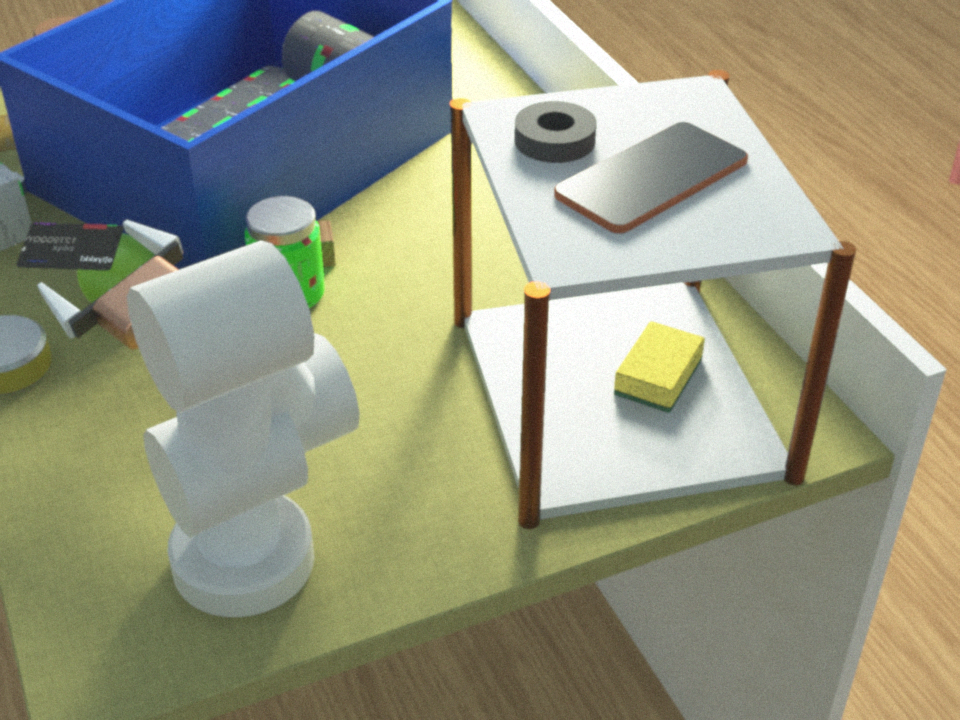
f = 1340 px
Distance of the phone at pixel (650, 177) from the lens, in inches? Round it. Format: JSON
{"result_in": 43}
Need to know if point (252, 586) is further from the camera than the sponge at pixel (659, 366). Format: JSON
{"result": false}
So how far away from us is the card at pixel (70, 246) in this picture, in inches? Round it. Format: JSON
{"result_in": 47}
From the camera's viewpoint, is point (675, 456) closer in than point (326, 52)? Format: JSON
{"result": true}
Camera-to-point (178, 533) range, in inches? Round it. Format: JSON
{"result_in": 43}
